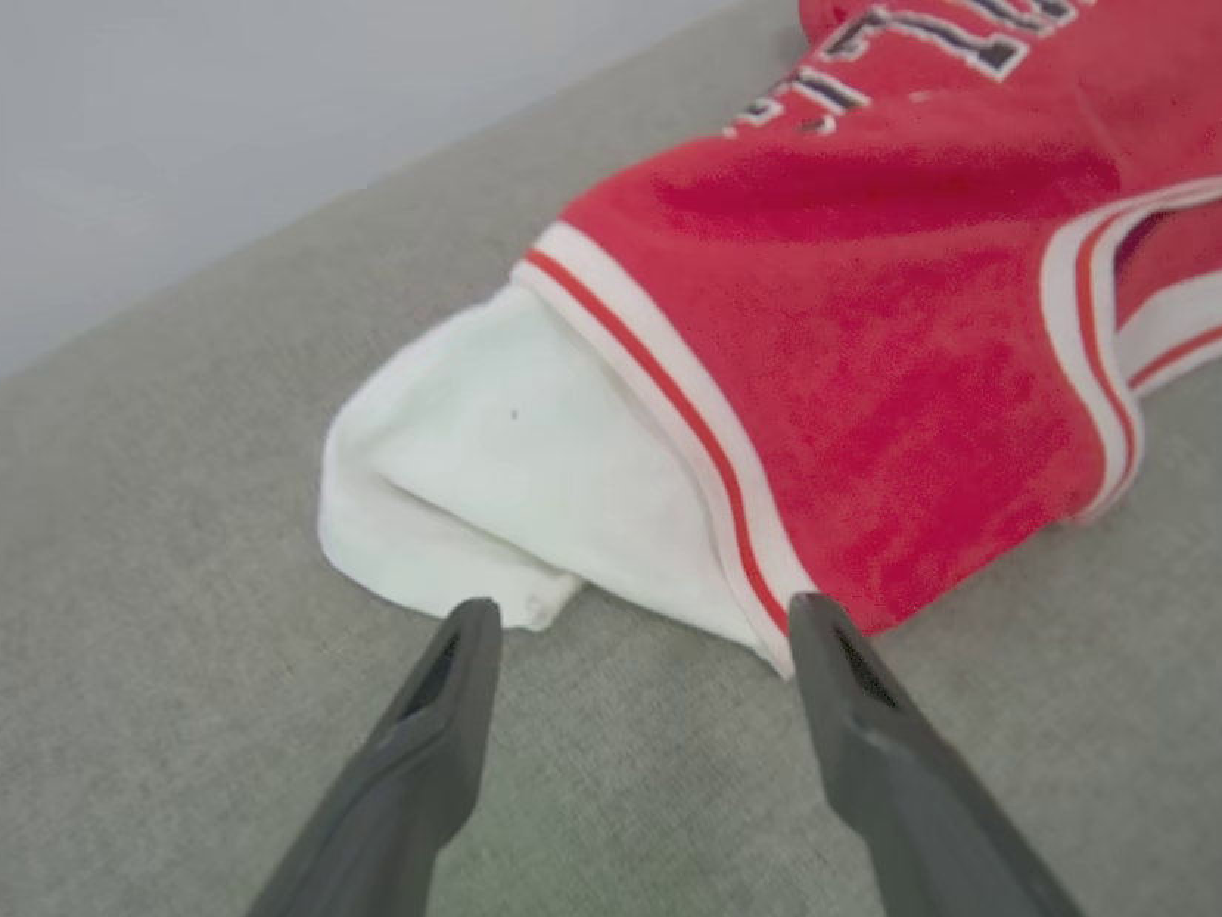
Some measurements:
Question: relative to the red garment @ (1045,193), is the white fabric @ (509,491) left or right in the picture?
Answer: Left

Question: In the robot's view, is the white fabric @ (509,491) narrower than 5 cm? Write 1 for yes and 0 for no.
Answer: 0

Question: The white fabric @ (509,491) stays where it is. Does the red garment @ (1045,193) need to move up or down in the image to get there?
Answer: Down

